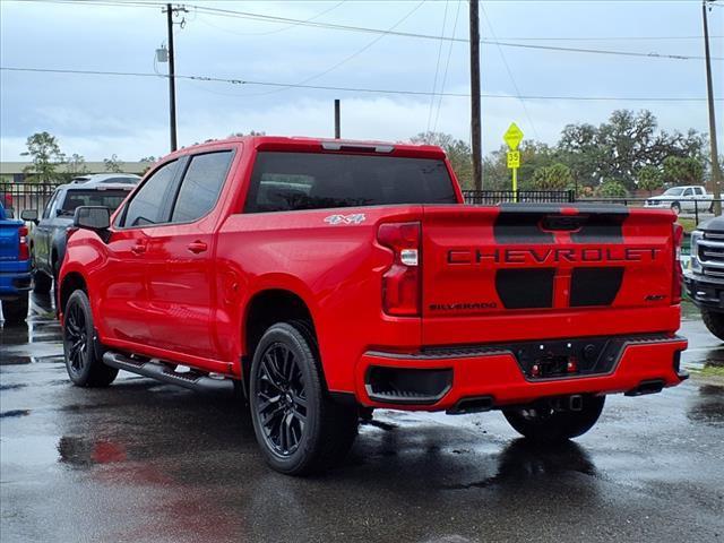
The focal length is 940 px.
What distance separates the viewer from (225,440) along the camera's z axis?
6.32 metres

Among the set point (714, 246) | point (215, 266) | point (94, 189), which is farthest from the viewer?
point (94, 189)

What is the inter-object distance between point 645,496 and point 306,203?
2806 millimetres

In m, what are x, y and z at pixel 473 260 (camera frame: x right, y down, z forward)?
(0.55, -0.05, 4.64)

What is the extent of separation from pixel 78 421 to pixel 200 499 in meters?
2.25

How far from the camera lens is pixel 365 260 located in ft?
15.3

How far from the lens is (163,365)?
6922 millimetres

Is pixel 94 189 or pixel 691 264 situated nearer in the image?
pixel 691 264

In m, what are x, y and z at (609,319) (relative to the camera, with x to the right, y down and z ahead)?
(1.36, 0.26, 5.14)

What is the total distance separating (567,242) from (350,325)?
4.06ft

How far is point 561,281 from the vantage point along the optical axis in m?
4.96

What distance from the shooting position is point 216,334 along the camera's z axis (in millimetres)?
5984

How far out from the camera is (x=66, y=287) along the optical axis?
8703mm

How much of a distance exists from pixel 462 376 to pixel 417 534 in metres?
0.78

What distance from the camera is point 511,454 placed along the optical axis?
19.4 ft

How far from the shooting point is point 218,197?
618 cm

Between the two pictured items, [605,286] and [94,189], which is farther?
[94,189]

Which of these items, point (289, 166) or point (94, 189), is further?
point (94, 189)

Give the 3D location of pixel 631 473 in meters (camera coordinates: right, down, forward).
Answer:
(1.56, 1.16, 5.41)

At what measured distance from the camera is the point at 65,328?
852 centimetres

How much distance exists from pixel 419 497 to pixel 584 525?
906mm

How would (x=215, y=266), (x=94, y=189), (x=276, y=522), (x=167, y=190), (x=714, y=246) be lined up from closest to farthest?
(x=276, y=522) < (x=215, y=266) < (x=167, y=190) < (x=714, y=246) < (x=94, y=189)

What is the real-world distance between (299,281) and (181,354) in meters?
1.75
